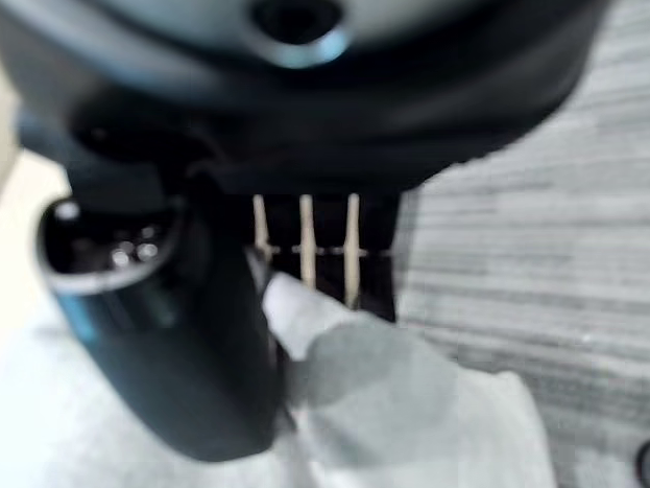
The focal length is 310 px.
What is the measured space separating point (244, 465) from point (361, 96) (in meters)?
0.124

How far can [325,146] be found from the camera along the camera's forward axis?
51mm

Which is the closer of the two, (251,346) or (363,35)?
(363,35)

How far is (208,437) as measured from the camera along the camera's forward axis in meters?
0.078

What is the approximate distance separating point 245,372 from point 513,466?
5.20 inches

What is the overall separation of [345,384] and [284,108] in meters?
0.097

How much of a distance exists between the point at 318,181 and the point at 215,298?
0.031 meters

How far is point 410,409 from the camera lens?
11.6 centimetres

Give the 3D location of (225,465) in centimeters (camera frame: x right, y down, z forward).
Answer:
(-3.6, 8.1, 11.2)

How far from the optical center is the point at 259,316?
0.075m

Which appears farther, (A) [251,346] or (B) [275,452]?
(B) [275,452]

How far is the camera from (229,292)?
0.063 m

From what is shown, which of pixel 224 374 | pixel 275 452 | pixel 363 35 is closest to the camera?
pixel 363 35

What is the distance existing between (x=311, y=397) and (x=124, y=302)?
0.254 ft

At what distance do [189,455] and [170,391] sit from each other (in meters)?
0.036

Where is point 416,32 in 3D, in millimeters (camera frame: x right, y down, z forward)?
(11, -25, 39)

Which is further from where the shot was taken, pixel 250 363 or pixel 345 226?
pixel 345 226

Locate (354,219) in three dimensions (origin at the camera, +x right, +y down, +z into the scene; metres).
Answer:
(0.011, -0.009, 0.123)

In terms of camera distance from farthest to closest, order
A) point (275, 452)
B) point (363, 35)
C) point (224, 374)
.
point (275, 452)
point (224, 374)
point (363, 35)

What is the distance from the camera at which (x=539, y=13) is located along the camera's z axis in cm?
4.0

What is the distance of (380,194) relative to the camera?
77 mm

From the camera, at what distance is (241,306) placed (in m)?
0.067

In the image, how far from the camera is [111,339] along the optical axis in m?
0.053
